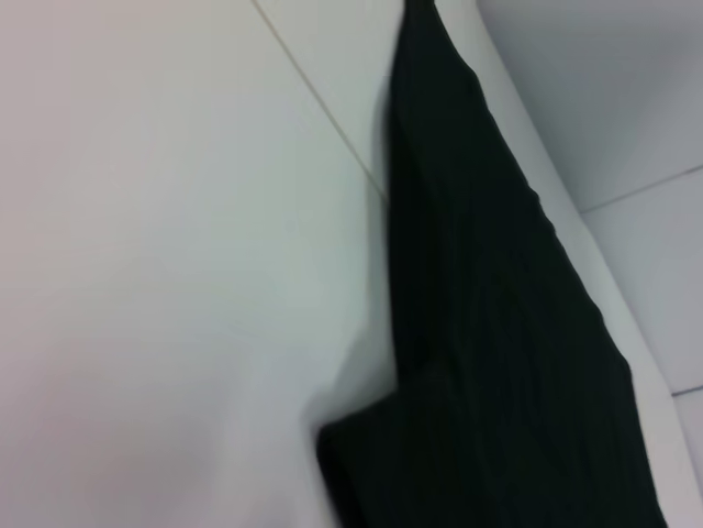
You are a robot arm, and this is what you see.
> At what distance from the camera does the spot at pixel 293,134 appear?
Maybe 11.1in.
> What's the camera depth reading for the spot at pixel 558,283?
The camera is 24.8in from the spot at pixel 558,283.
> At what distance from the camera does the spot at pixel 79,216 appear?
I'd estimate 6.4in.
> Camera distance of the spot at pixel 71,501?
5.3in from the camera.
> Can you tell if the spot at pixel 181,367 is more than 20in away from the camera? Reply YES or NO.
NO
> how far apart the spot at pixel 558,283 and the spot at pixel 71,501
The distance is about 22.0in.
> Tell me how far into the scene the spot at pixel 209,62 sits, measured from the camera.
9.6in from the camera.
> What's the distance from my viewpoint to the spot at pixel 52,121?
I'd estimate 6.6in.
